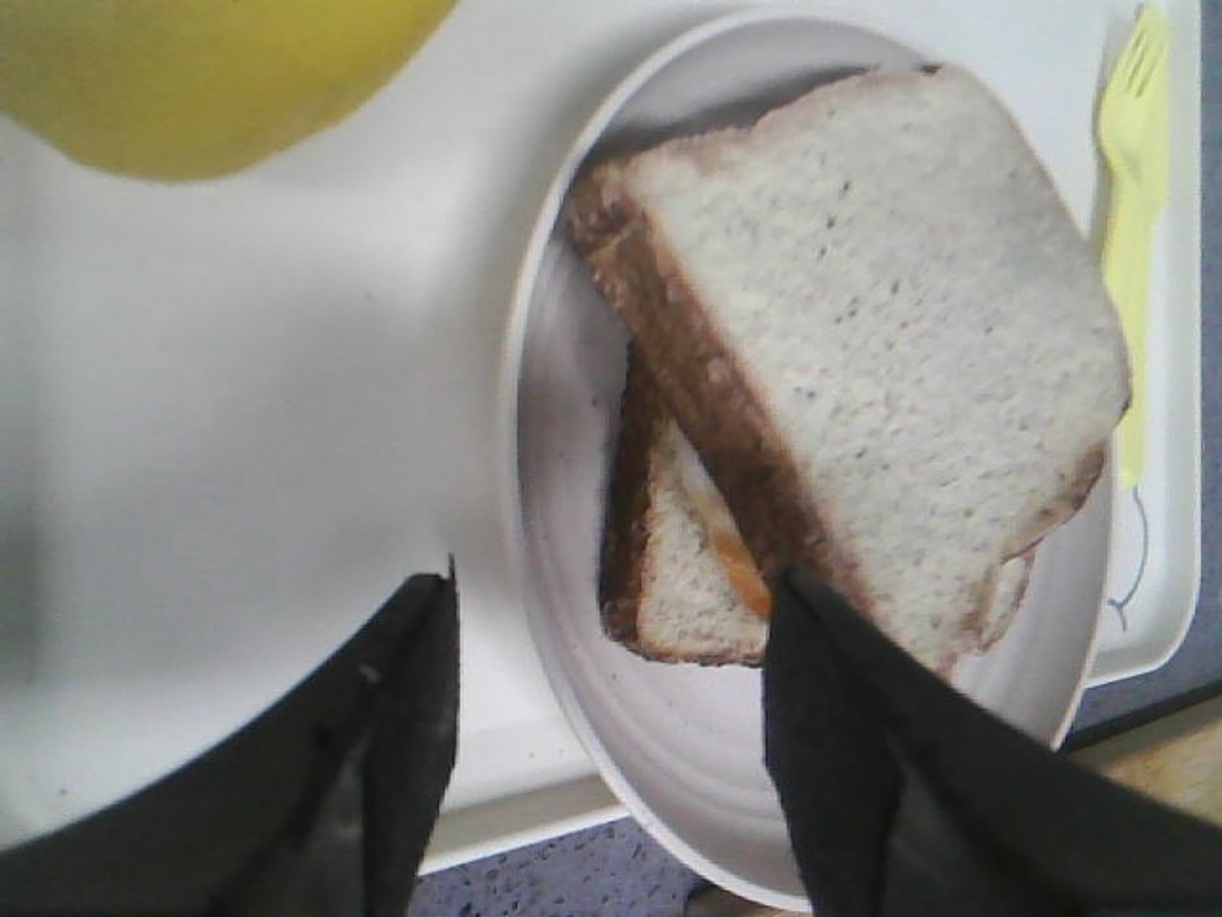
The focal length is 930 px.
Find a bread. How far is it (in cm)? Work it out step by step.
Location: (854, 287)
Opposite edges: (760, 121), (1012, 558)
Apparent size = sqrt((1012 - 760)^2 + (558 - 121)^2) = 504 px
Physical size ≈ 10.0 cm
Depth = focal length * physical size / apparent size = 930 * 10.0 / 504 = 18.5 cm
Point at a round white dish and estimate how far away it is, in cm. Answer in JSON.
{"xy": [673, 736], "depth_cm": 21.0}
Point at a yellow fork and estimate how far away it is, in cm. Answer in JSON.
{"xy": [1135, 96], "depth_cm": 32.9}
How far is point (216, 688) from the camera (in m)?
0.164
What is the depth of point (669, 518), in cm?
18.9
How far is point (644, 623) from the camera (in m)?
0.187
